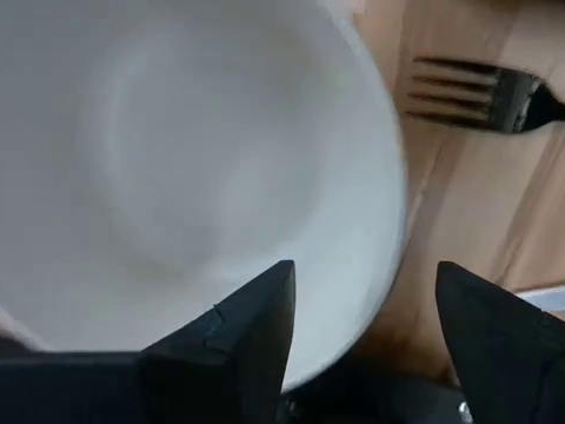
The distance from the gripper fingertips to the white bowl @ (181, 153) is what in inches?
4.8 inches
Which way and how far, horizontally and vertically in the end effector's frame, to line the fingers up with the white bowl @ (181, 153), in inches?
left 3.3 inches / up 0.8 inches
